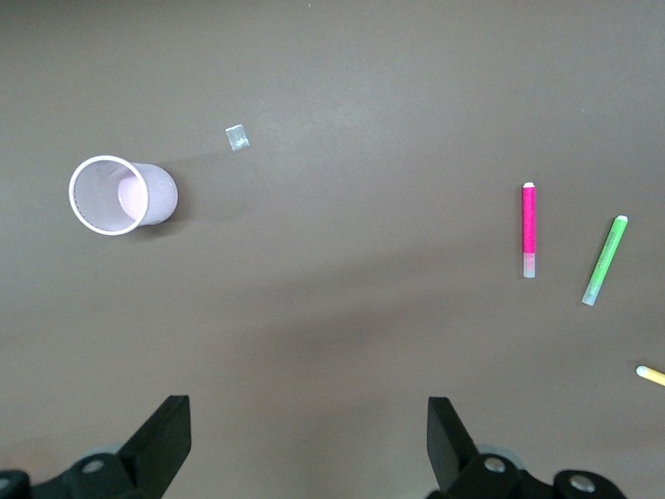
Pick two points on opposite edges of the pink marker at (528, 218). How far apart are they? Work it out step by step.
Real size ≈ 13.1 cm
Endpoints: (528, 182), (528, 277)
Size in the image = 277 − 182 = 95 px
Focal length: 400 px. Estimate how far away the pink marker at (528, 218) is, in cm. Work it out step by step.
Depth = focal length × real size / size in the image = 400 × 13.1 / 95 = 55.2 cm
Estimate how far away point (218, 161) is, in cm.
53.2
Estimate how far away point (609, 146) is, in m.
0.532
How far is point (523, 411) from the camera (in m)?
0.609
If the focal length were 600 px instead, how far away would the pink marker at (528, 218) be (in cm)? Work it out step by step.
Depth = focal length × real size / size in the image = 600 × 13.1 / 95 = 82.7 cm
